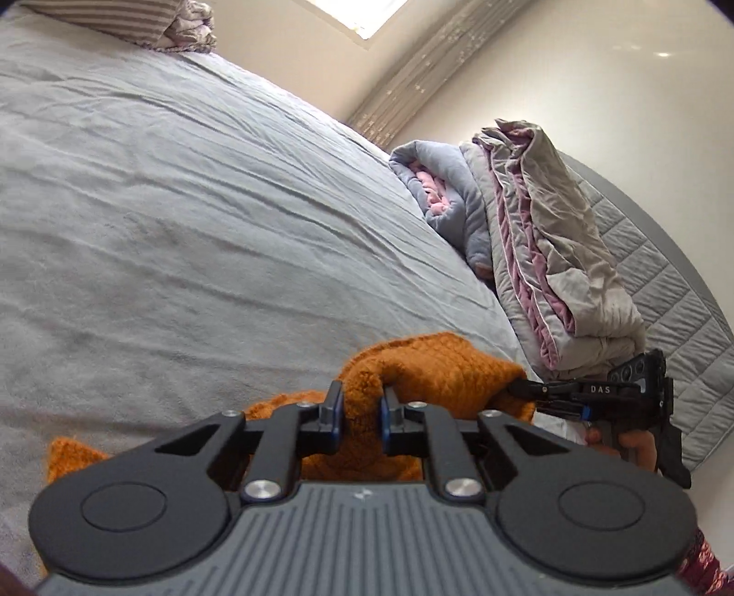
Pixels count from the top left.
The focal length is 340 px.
the spot at pixel (418, 45) depth estimate ... 1.785 meters
range to the spot at pixel (434, 28) ... 1.696 meters
lens-to-spot at pixel (476, 337) distance ... 0.540 meters
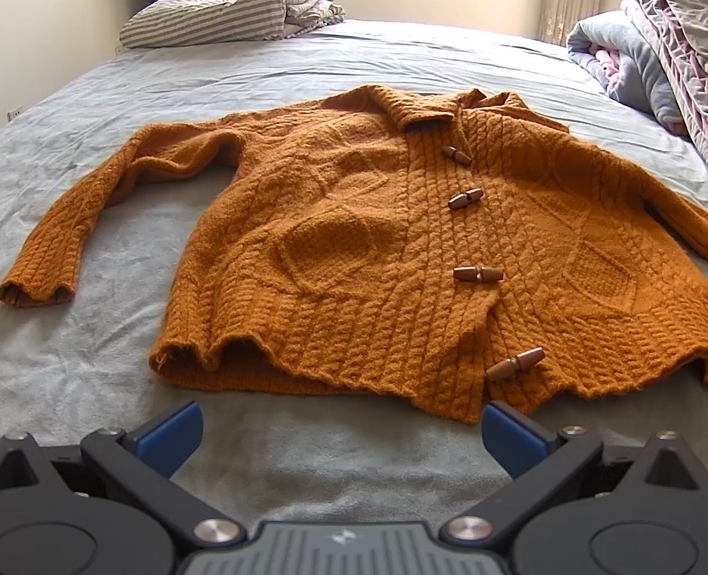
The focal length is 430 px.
the spot at pixel (316, 279) depth estimate ... 0.303 meters
range to the spot at pixel (50, 44) ... 1.245 meters
lens-to-spot at pixel (423, 319) distance ... 0.279 meters
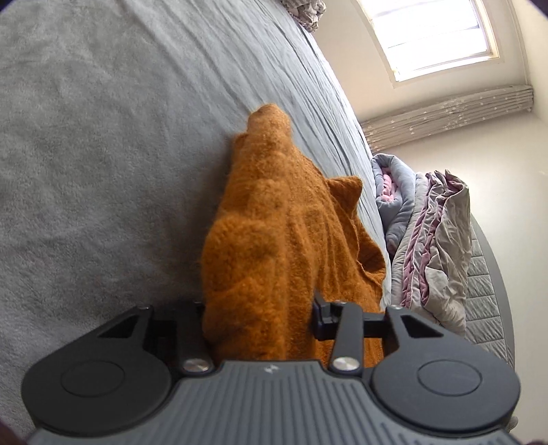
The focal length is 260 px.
the spot at pixel (237, 374) depth estimate ... 0.056 meters
range to the spot at pixel (92, 313) ... 0.080 meters
lens-to-spot at pixel (114, 113) distance ... 0.105 meters
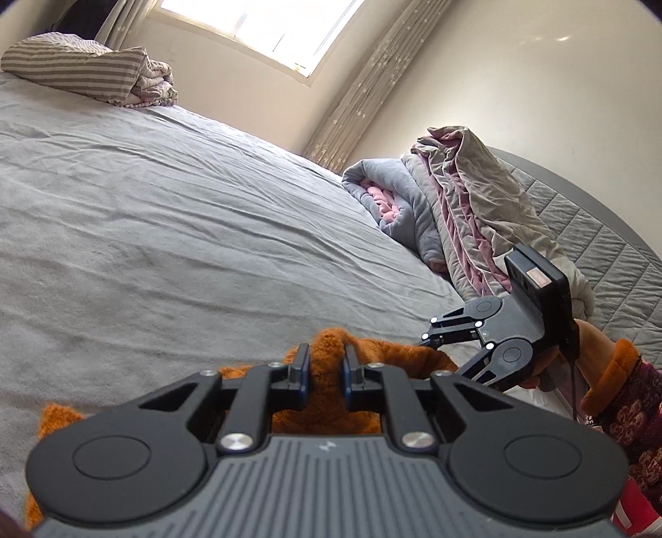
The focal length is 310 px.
the spot at pixel (263, 259) depth estimate ... 0.386 meters
range to the spot at pixel (185, 63) ... 1.561 meters
lens-to-spot at pixel (512, 112) distance ... 1.327 meters
